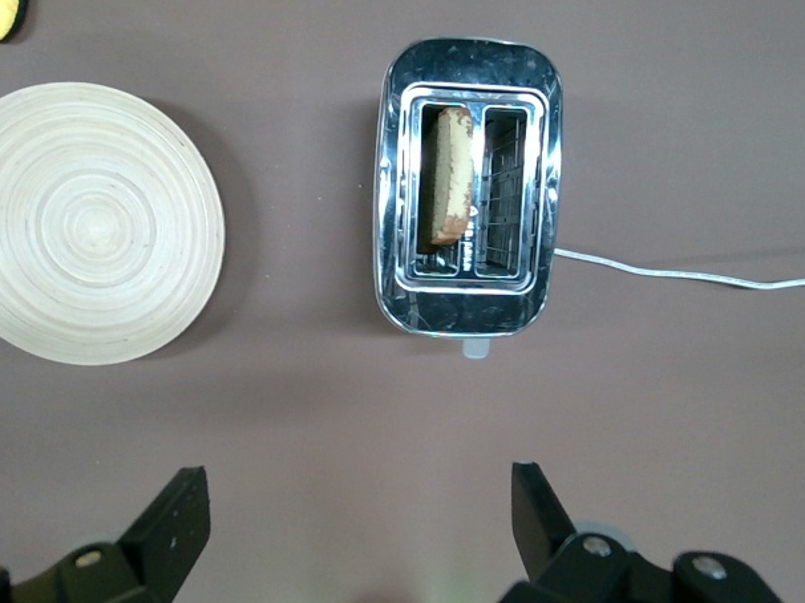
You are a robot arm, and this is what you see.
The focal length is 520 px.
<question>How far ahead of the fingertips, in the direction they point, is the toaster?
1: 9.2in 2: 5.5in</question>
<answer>1</answer>
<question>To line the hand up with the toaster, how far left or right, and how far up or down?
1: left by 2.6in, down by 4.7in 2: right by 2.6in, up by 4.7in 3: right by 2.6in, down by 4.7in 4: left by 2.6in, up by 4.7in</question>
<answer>2</answer>
